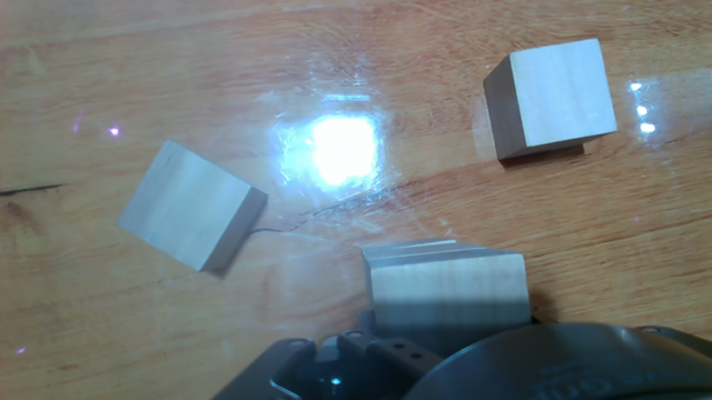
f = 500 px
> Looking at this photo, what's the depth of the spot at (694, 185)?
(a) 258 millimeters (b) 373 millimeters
b
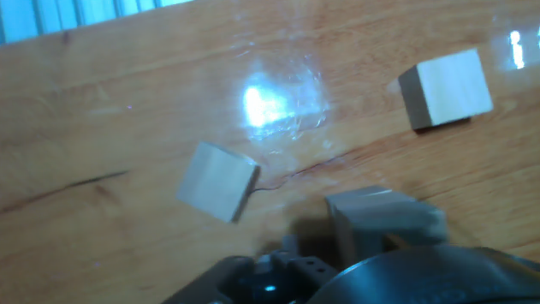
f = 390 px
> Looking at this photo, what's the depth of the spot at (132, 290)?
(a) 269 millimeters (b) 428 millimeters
b
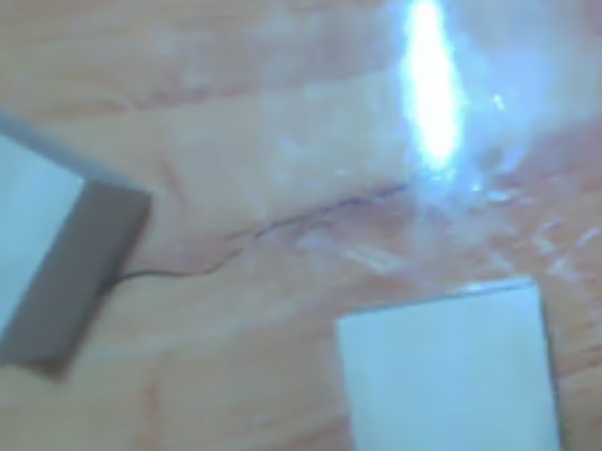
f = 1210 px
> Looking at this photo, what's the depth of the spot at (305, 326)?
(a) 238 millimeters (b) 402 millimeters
b
